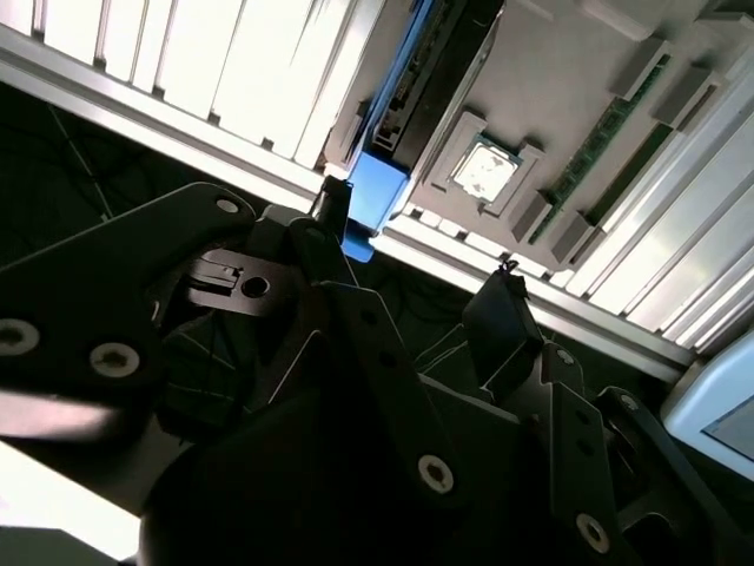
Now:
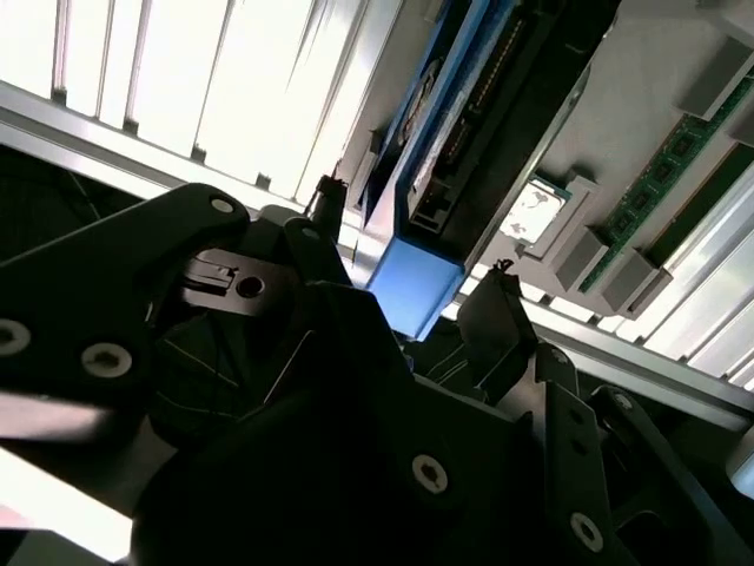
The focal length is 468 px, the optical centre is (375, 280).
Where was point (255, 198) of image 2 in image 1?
[259, 158]
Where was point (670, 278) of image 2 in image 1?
[605, 235]
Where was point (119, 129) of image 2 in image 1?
[149, 93]
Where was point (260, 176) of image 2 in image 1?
[265, 139]
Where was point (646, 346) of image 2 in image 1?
[591, 301]
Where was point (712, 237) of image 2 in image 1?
[643, 205]
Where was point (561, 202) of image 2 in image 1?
[514, 166]
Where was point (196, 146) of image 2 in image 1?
[212, 111]
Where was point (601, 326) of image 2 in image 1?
[553, 281]
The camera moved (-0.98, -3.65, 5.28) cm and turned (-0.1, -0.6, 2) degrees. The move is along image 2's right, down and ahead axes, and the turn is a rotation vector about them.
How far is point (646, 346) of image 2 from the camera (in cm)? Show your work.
In image 1: (591, 301)
Lens distortion: small
Corrected for the turn = (591, 301) rotated by (0.1, 0.6, -2) degrees = (598, 293)
Disparity in y = 293 - 346 = -53 px
Pixels from centre = 293 - 280 = 13 px
Depth = (focal length * move down - pixels from centre * move ahead) / disparity = (468 * (-3.65) - 13 * 5.28) / (-53) = (-1708.2 - 68.64) / (-53) = -1776.84 / (-53) = 33.5 cm
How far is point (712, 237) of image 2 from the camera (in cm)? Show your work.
In image 1: (643, 205)
Lens distortion: small
Corrected for the turn = (643, 205) rotated by (0.1, 0.6, -2) degrees = (647, 194)
Disparity in x = 647 - 712 = -65 px
Pixels from centre = 647 - 375 = 272 px
Depth = (focal length * move right - pixels from centre * move ahead) / disparity = (468 * (-0.98) - 272 * 5.28) / (-65) = (-458.64 - 1436.16) / (-65) = -1894.8 / (-65) = 29.2 cm
